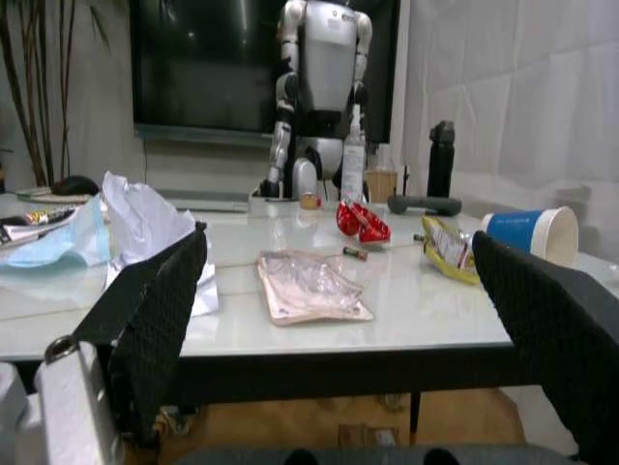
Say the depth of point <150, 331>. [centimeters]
~8.2cm.
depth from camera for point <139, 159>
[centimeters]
~249.1cm.
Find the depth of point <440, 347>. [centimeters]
~29.9cm.
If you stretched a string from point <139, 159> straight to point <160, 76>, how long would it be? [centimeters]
~53.3cm.
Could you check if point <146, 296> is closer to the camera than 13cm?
Yes.
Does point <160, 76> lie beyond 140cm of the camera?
Yes.
